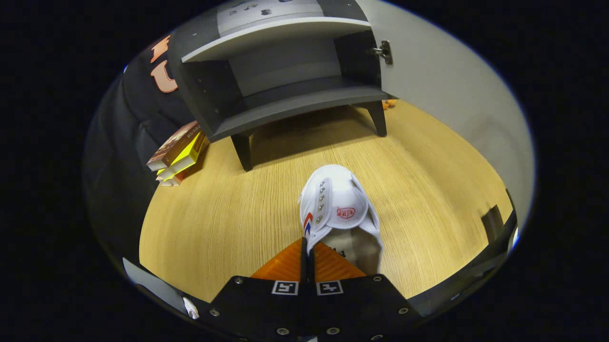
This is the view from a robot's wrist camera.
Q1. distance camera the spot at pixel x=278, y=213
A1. Somewhere near 24.3 centimeters.

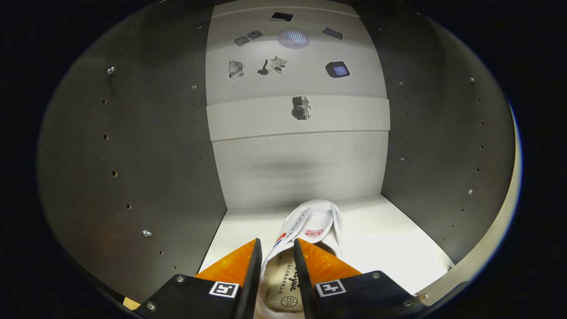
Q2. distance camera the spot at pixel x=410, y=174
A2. Somewhere near 22.6 centimeters.

